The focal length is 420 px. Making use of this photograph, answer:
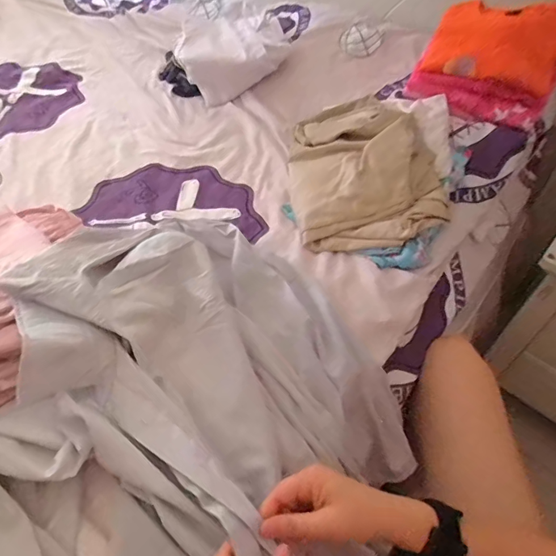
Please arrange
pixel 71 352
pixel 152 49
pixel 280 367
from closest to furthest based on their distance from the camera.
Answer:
pixel 71 352 < pixel 280 367 < pixel 152 49

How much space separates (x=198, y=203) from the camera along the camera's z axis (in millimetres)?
734

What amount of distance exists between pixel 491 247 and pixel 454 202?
13.4 centimetres

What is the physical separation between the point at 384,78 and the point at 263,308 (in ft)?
1.936

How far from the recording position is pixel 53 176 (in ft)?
2.439

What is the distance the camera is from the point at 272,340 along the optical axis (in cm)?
51.9

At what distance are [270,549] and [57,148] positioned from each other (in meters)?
0.754

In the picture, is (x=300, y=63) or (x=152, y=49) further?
(x=152, y=49)

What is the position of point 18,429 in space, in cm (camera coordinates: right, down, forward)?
(-26.0, 15.1, 42.4)

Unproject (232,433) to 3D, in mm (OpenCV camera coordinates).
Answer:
(-48, 165, 449)

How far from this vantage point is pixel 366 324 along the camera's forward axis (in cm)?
55.8

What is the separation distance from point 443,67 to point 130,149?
1.879ft

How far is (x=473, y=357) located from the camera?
605 mm

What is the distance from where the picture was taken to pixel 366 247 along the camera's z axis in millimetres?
641

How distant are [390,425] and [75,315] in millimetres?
398

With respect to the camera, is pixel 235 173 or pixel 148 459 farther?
pixel 235 173

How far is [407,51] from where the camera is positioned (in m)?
0.870

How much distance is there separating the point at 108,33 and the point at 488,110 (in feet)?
3.036

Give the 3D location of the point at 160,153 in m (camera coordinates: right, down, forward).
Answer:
(-0.219, -0.233, 0.793)

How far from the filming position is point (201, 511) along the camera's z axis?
38.2 centimetres

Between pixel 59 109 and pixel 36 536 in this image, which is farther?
pixel 59 109

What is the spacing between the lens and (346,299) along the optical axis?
0.582 m

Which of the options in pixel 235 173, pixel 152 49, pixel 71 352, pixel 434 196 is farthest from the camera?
pixel 152 49
